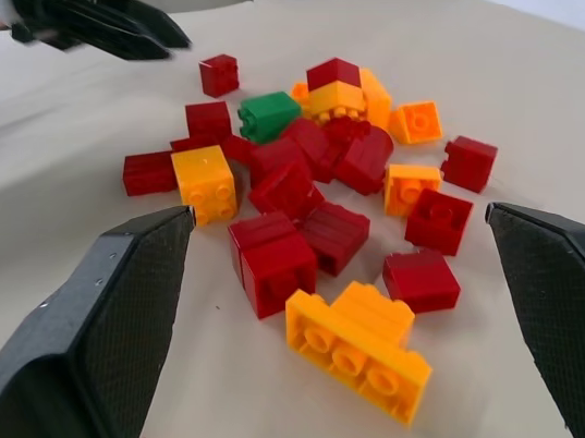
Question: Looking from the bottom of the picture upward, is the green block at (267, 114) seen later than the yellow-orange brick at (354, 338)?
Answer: Yes

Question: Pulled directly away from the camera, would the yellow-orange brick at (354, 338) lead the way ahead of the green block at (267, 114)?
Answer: No

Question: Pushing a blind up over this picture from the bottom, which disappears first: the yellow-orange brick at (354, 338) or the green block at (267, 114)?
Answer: The yellow-orange brick

